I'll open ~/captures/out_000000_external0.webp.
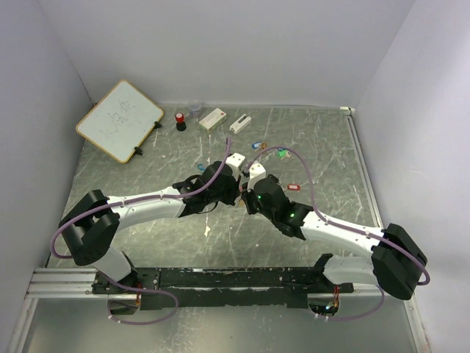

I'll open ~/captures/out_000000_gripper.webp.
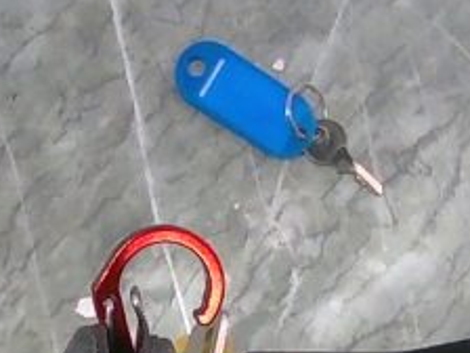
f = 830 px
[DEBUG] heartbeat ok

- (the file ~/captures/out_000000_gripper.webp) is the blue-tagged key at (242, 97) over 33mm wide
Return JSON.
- {"result": false}
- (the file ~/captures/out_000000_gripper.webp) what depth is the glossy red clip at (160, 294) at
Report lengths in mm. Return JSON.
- {"result_mm": 251}
